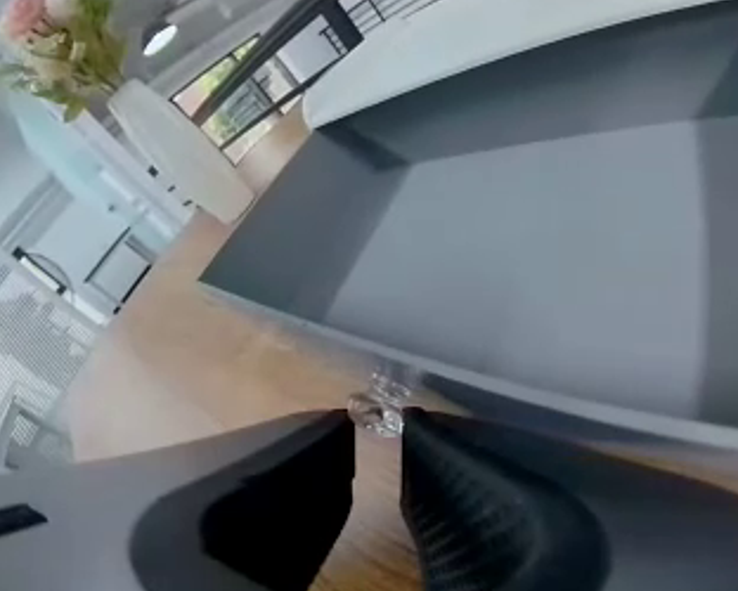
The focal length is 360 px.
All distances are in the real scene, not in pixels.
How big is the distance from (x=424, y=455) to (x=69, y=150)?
136.69 inches

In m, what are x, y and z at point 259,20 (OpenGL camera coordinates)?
(-1.885, 4.485, -4.659)

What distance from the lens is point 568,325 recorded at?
0.389ft

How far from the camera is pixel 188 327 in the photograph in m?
0.36

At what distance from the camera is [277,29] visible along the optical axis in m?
0.97

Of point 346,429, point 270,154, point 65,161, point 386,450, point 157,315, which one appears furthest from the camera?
point 65,161

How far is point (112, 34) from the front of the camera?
0.27 m

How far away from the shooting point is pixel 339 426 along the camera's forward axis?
3.97 inches

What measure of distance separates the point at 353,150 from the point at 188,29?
5855 millimetres

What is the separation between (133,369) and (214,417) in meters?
0.23

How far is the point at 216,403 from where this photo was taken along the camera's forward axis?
243 mm

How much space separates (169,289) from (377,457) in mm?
461

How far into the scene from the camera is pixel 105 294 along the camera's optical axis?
3368 millimetres

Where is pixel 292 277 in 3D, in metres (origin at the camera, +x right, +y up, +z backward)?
(-0.046, 0.010, -0.212)

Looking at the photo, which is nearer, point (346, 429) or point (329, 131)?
point (346, 429)

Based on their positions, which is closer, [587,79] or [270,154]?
[587,79]

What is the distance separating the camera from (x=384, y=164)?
22.9 cm
